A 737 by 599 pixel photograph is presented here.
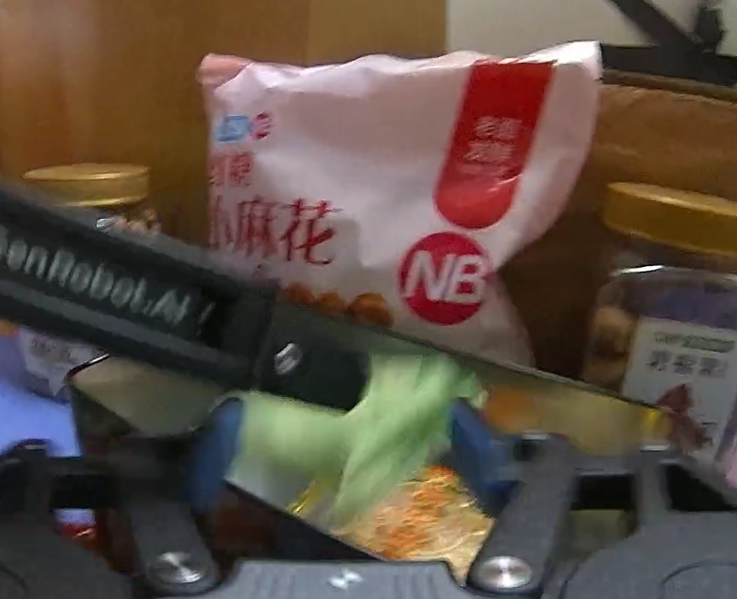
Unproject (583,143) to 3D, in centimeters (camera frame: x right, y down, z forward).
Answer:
(10.6, -7.6, 24.8)

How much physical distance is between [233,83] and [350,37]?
0.260 ft

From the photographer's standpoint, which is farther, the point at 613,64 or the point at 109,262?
the point at 613,64

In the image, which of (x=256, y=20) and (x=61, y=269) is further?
(x=256, y=20)

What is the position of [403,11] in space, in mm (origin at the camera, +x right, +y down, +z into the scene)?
(23, -177, 306)

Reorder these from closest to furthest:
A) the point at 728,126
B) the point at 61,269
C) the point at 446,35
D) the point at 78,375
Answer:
the point at 61,269
the point at 78,375
the point at 728,126
the point at 446,35

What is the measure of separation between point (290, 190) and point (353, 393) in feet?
0.55

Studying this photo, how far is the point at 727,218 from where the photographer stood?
20.0 centimetres

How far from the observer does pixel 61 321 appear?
0.07 meters

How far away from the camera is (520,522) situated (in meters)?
0.07

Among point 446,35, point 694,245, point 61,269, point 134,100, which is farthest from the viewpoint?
point 134,100

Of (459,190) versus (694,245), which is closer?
(694,245)

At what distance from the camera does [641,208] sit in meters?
0.22

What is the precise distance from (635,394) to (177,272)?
0.21 m

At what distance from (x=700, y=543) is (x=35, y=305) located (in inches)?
3.87

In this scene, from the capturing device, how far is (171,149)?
1.196ft

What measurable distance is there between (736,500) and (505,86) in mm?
233

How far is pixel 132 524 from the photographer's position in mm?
65

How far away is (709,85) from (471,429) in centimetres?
28.1

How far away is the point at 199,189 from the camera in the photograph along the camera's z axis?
1.200 ft

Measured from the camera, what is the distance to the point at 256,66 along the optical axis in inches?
12.43

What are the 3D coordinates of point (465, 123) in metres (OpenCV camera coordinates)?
(0.049, -0.088, 0.262)

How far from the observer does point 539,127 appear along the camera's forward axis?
0.25 metres
